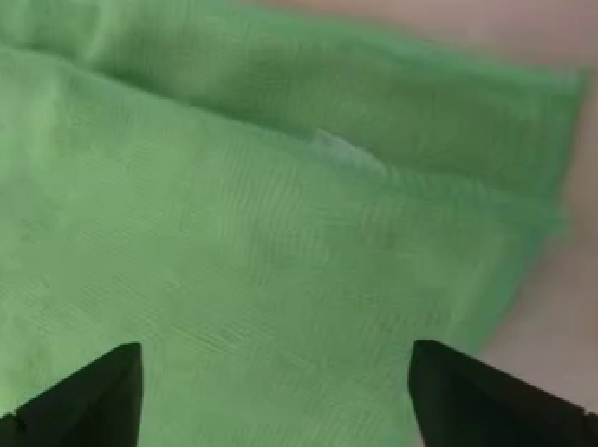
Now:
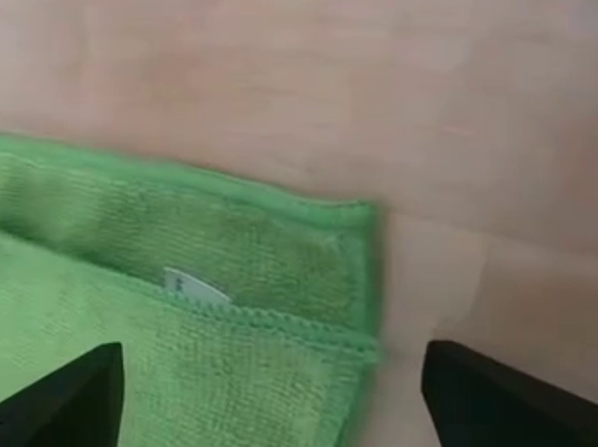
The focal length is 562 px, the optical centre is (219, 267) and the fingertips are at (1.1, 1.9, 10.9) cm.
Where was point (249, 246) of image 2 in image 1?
[424, 107]
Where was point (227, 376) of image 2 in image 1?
[385, 235]
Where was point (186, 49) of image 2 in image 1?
out of view
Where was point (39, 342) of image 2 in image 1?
[166, 198]
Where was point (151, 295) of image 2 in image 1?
[298, 155]
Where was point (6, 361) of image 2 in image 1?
[128, 218]
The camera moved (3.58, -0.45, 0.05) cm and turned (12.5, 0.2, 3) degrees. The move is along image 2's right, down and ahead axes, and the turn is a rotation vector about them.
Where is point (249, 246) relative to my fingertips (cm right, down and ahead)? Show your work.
In image 1: (424, 107)
Lens distortion: small
With the camera's turn undone = (424, 107) rotated by (-12.5, -0.2, -3) degrees = (409, 224)
Parallax in x = 409 − 249 = 160 px
Pixels from centre = 409 − 219 = 190 px
Depth = (focal length × move right − pixels from centre × move ahead) ÷ parallax = (562 × 3.58 − 190 × 0.05) ÷ 160 = (2011.96 − 9.5) ÷ 160 = 2002.46 ÷ 160 = 12.5 cm
Right of the camera = (x − centre x) × depth ÷ focal length = (249 − 219) × 12.5 ÷ 562 = 0.7 cm
Down from the camera = (y − centre y) × depth ÷ focal length = (246 − 267) × 12.5 ÷ 562 = -0.5 cm
Offset = (right, down, depth) − fingertips = (0.7, -0.5, 12.5) − (1.1, 1.9, 10.9) = (-0.4, -2.4, 1.6) cm
Between the fingers? no
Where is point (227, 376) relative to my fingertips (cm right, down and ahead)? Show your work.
In image 1: (385, 235)
Lens distortion: small
With the camera's turn undone = (385, 235) rotated by (-12.5, -0.2, -3) degrees = (386, 350)
Parallax in x = 386 − 227 = 159 px
Pixels from centre = 386 − 219 = 167 px
Depth = (focal length × move right − pixels from centre × move ahead) ÷ parallax = (562 × 3.58 − 167 × 0.05) ÷ 159 = (2011.96 − 8.35) ÷ 159 = 2003.61 ÷ 159 = 12.6 cm
Right of the camera = (x − centre x) × depth ÷ focal length = (227 − 219) × 12.6 ÷ 562 = 0.2 cm
Down from the camera = (y − centre y) × depth ÷ focal length = (376 − 267) × 12.6 ÷ 562 = 2.4 cm
Offset = (right, down, depth) − fingertips = (0.2, 2.4, 12.6) − (1.1, 1.9, 10.9) = (-0.9, 0.5, 1.7) cm
Between the fingers? maybe
